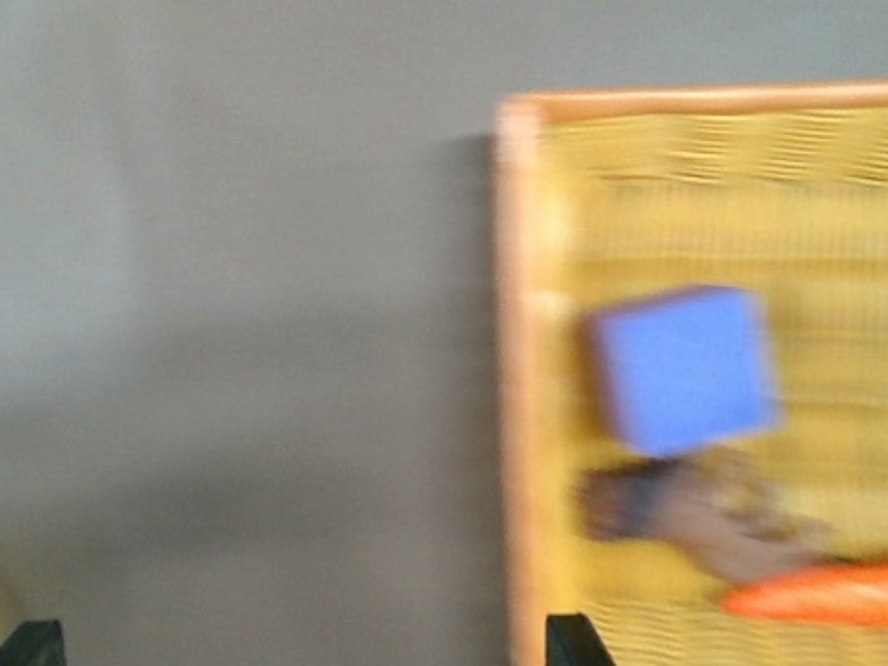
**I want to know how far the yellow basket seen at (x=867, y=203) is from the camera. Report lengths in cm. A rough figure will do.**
38 centimeters

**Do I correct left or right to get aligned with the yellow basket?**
right

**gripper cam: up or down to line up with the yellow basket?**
up

